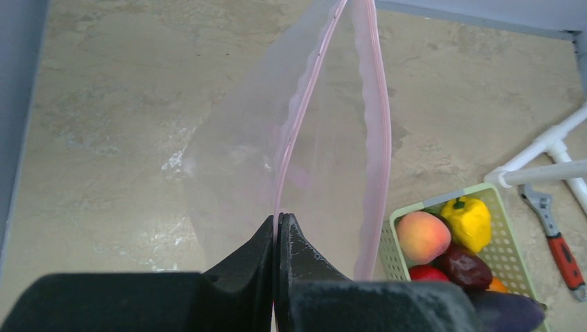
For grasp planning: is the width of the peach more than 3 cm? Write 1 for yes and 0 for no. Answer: 1
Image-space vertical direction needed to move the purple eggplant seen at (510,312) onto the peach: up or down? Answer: Up
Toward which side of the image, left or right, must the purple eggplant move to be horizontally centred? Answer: Left
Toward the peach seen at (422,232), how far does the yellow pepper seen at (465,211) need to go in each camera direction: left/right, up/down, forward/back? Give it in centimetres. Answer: 10.6 cm left; 1.7 cm down; 8.2 cm back
